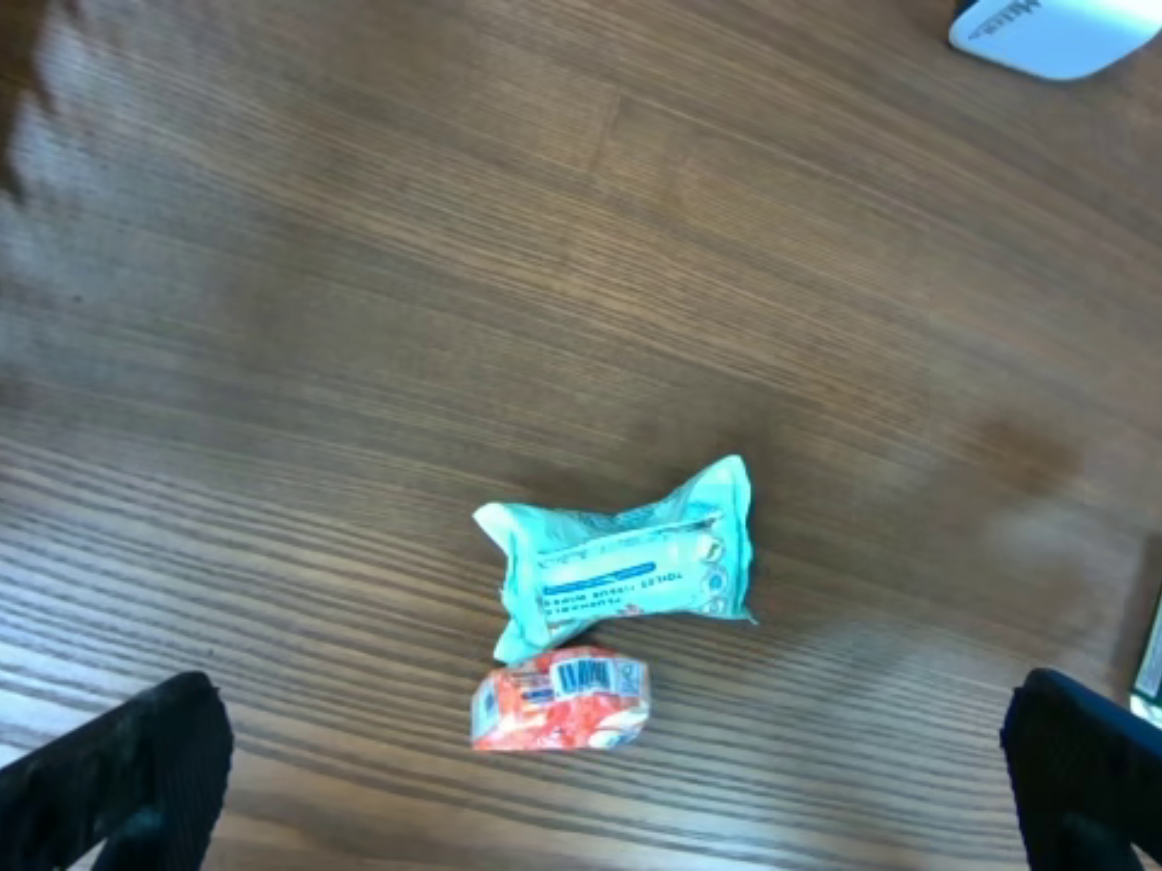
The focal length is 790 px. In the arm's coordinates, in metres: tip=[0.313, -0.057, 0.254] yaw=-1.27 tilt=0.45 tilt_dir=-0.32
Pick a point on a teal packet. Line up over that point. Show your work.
Teal packet: pixel (654, 557)
Spot straight below the gripper: (459, 455)
Gap right in the picture ≈ 0.079 m
Gap up in the picture ≈ -0.040 m
Picture right, in the arm's axes = (cos(yaw), sin(yaw)) = (cos(-1.27), sin(-1.27)) = (0.296, -0.955)
Picture up, in the arm's axes = (-sin(yaw), cos(yaw)) = (0.955, 0.296)
Move = gap right · picture right + gap up · picture up = 0.079 · (0.296, -0.955) + (-0.040) · (0.955, 0.296) = (-0.015, -0.087) m
Goal = tip + move = (0.313, -0.057) + (-0.015, -0.087) = (0.298, -0.144) m
Distance to move = √((-0.015)² + (-0.087)²) = 0.088 m
Lined up before the move (within 0.02 m)? 0.088 ≥ 0.02, so no
